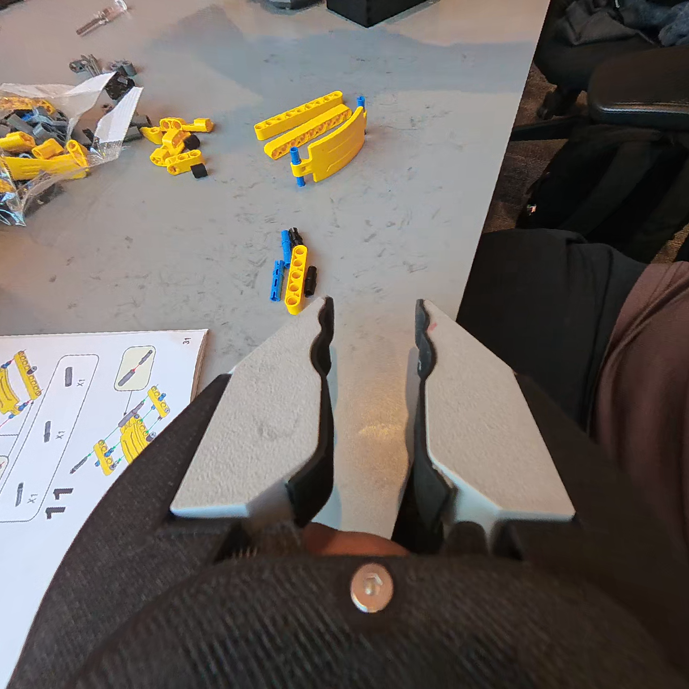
**Camera distance of the point at (246,514), in centimetres? Just the number.**
6.5

**From this vantage point, how far off is the point at (563,432), in centimetres? Just the number.**
7.4

**Check the photo: how much farther is the point at (562,94) than the short yellow beam @ (296,278), in centimetres? Just the number.**
80.5

**Depth reading at the open instruction booklet @ (62,408), in centimetres? Just the number.**
17.3

